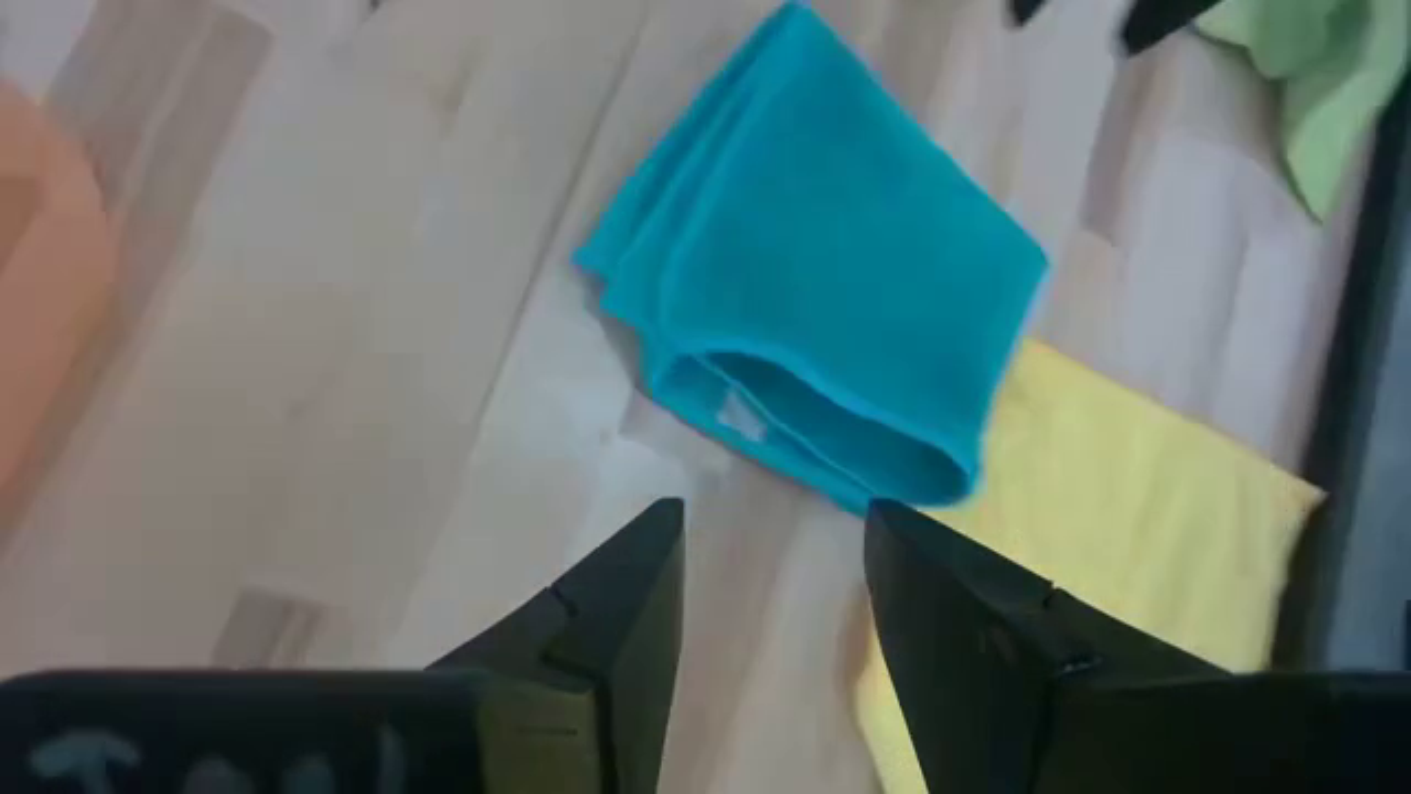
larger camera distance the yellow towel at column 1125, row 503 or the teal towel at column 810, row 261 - The yellow towel.
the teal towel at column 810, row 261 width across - 0.157 m.
